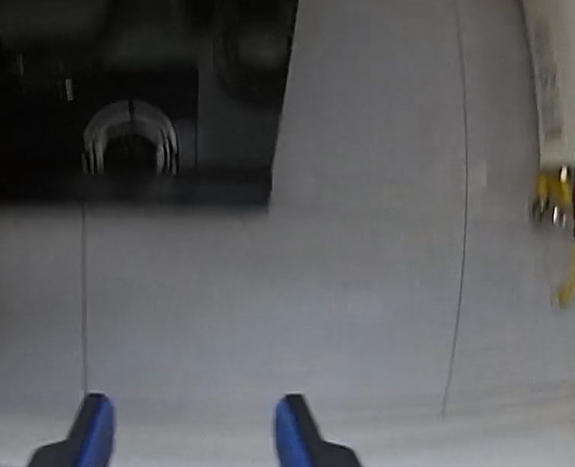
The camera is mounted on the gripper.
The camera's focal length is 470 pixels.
Question: Depth to point (302, 268), please. (Unit: cm)
Answer: 69.7 centimeters

Question: Could you work out the distance between point (99, 230) and point (395, 411) in cm?
Answer: 55.8 centimeters

Question: Please report the distance between the lens and point (395, 411). (Unit: cm)
Answer: 73.6 centimeters

Question: What's the range from the camera to point (99, 230) in cm?
Answer: 63.3 centimeters

